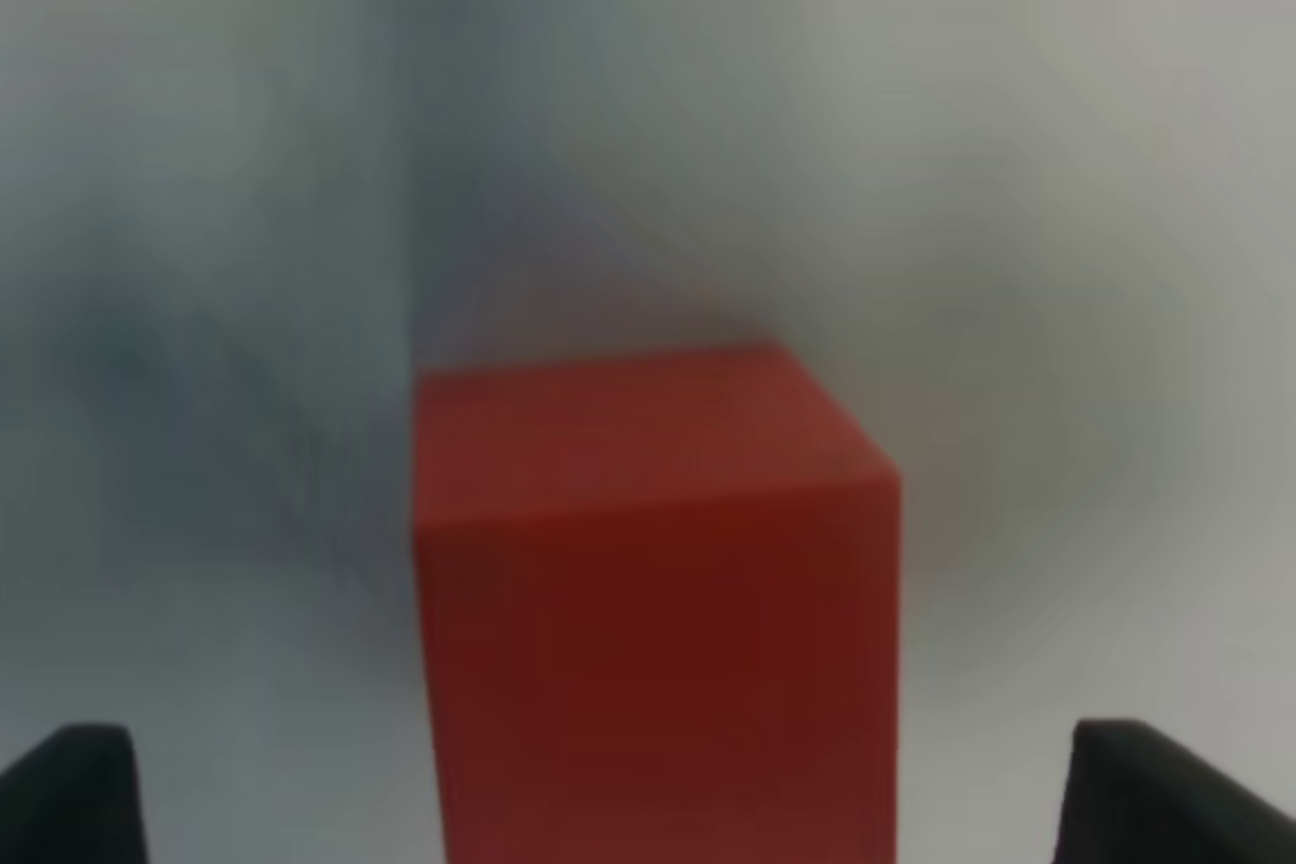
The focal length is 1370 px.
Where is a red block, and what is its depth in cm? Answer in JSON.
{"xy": [658, 628], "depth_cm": 11.6}
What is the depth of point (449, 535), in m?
0.111
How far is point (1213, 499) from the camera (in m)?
0.160
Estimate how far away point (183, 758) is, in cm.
15.5
